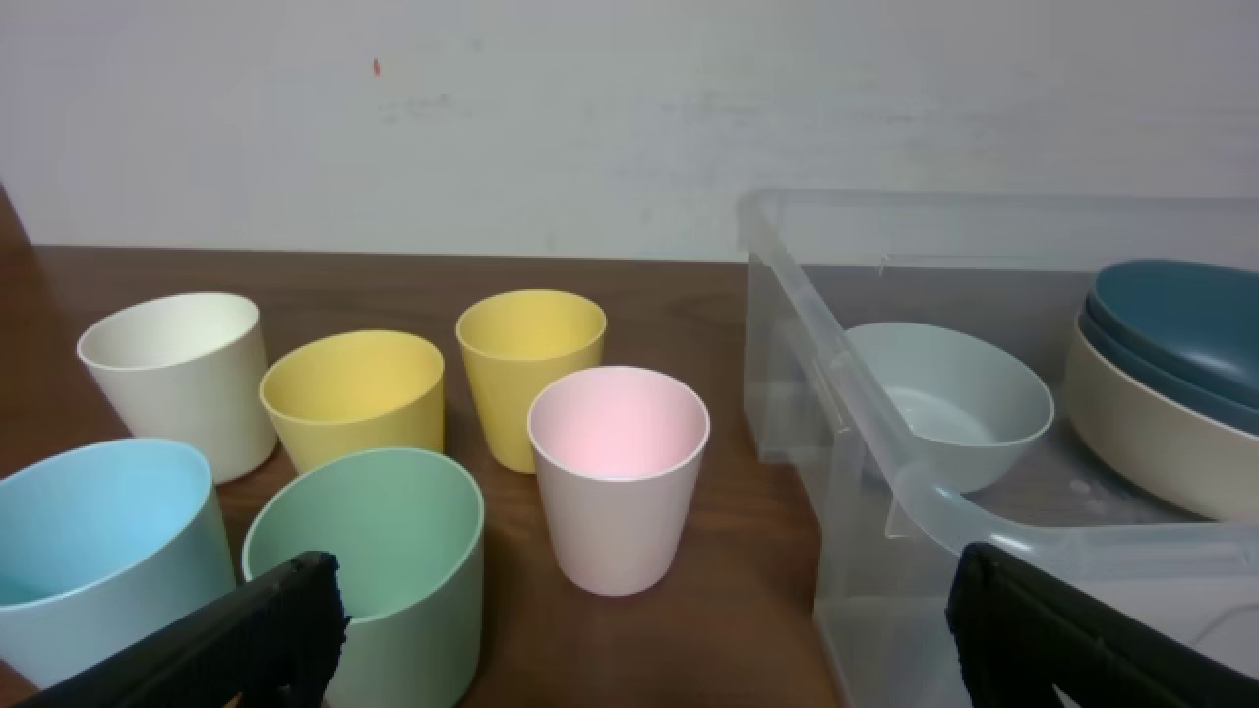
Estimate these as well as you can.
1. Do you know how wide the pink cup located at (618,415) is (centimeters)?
6.4 centimeters
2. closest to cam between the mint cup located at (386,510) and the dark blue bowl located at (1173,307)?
The mint cup
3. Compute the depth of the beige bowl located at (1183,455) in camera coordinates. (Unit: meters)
0.305 meters
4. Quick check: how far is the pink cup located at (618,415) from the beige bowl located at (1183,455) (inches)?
10.8 inches
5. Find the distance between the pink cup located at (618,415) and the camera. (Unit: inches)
12.0 inches
